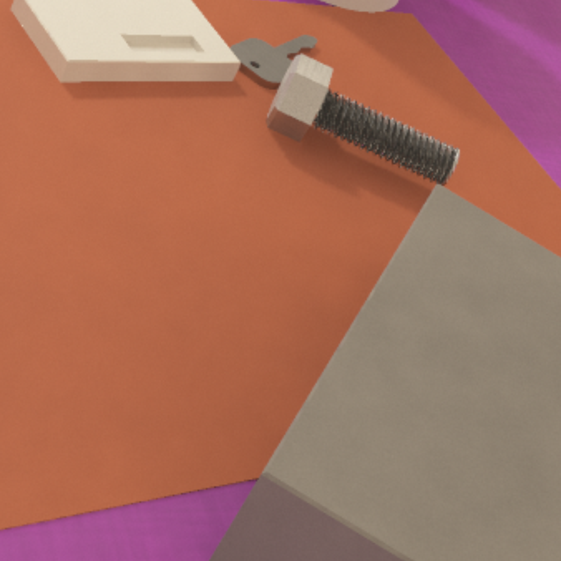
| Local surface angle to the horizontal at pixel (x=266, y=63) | 1 degree |
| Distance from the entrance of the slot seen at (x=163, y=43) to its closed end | 0.003 metres |
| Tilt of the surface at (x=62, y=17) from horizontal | 0 degrees |
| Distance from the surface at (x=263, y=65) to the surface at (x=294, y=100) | 0.043 metres |
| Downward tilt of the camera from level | 36 degrees |
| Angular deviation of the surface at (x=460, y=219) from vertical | 90 degrees |
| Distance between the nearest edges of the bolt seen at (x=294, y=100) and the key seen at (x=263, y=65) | 0.009 metres |
